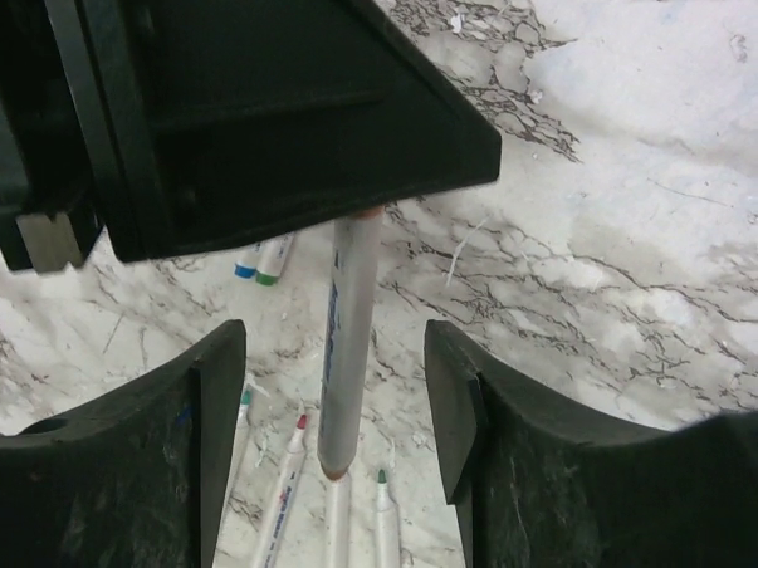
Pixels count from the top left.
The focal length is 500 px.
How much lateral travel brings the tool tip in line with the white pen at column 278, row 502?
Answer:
left: 3.8 cm
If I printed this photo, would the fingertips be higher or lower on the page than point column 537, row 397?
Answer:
higher
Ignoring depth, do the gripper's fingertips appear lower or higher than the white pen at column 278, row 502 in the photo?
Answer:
higher
